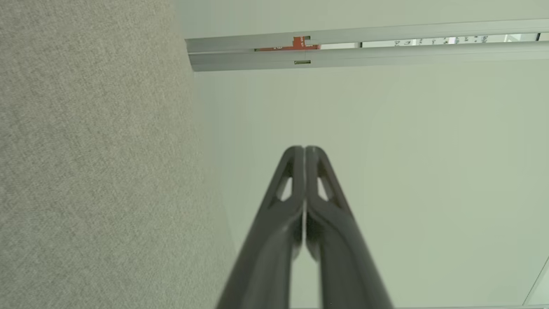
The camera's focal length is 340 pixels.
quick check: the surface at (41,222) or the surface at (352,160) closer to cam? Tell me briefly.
The surface at (41,222) is in front.

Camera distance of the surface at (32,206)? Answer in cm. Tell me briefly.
The camera is 17.9cm from the surface at (32,206).

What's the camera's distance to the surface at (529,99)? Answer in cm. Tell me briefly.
I'd estimate 72.0cm.

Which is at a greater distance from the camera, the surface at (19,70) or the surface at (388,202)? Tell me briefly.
The surface at (388,202).

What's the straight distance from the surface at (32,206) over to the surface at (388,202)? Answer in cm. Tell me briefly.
Approximately 87.4cm.

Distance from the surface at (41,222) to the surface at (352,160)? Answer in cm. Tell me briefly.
Roughly 74.7cm in a straight line.

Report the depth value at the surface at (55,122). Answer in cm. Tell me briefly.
Somewhere near 19.3cm.

